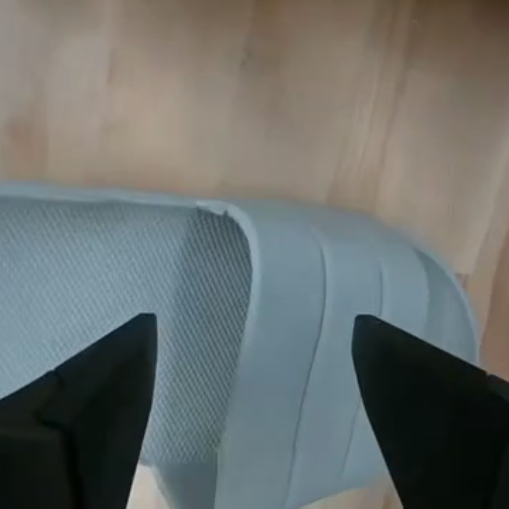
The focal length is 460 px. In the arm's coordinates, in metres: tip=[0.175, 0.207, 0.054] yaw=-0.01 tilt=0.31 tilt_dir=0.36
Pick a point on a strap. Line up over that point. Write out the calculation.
Strap: at (311, 325)
Where the gripper would land: (246, 318)
Error right in the image ≈ 0.019 m
Error up in the image ≈ -0.005 m
Image right, in the arm's axes = (cos(yaw), sin(yaw)) = (cos(-0.01), sin(-0.01)) = (1.000, -0.010)
Image up, in the arm's axes = (-sin(yaw), cos(yaw)) = (0.010, 1.000)
Move = error right × image right + error up × image up = 0.019 × (1.000, -0.010) + (-0.005) × (0.010, 1.000) = (0.019, -0.005) m
Target = tip + move = (0.175, 0.207) + (0.019, -0.005) = (0.194, 0.202) m
Length of the move = √(0.019² + (-0.005)²) = 0.01965 m
Lined up before the move (within 0.02 m)? 0.01965 < 0.02, so yes
